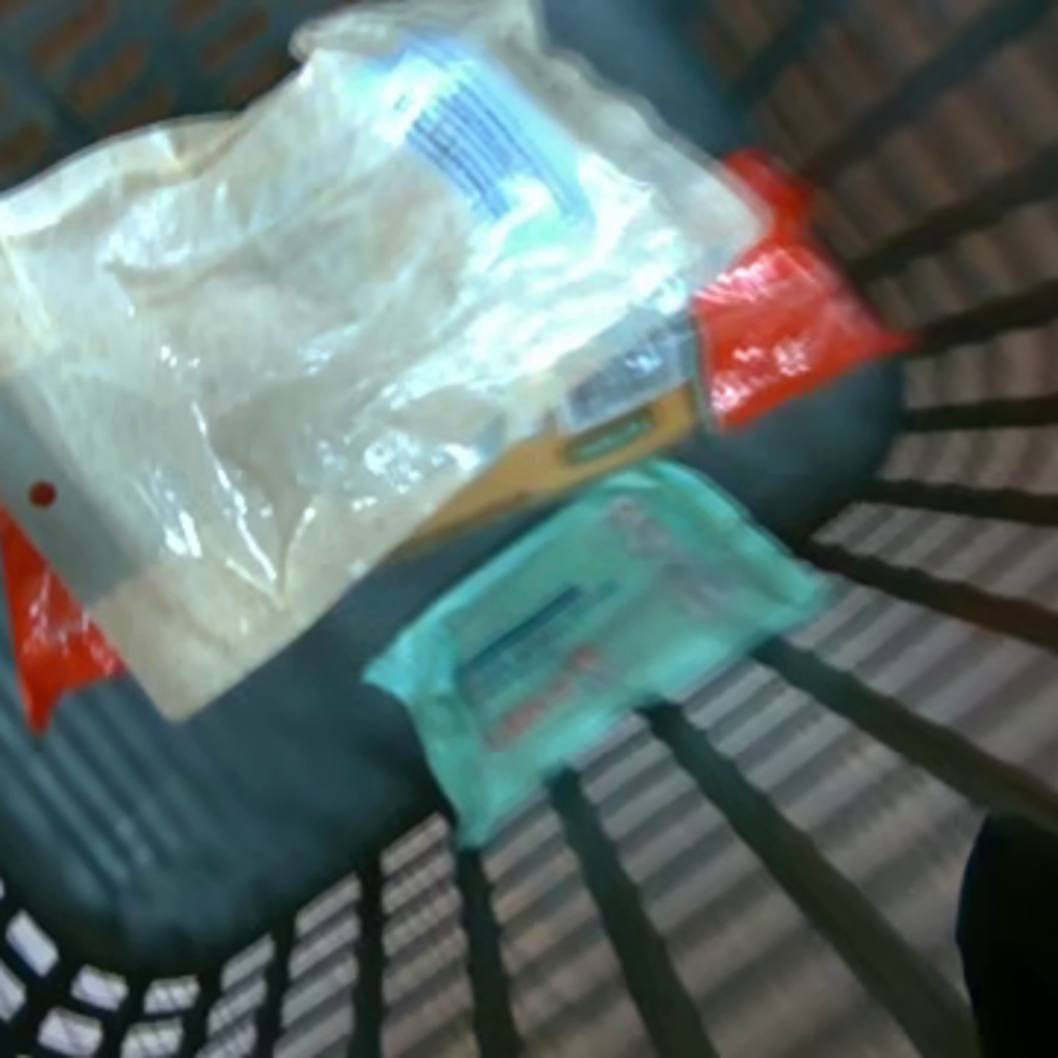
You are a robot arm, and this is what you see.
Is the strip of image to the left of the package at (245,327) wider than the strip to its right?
No
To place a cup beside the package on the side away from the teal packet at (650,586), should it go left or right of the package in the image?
Left
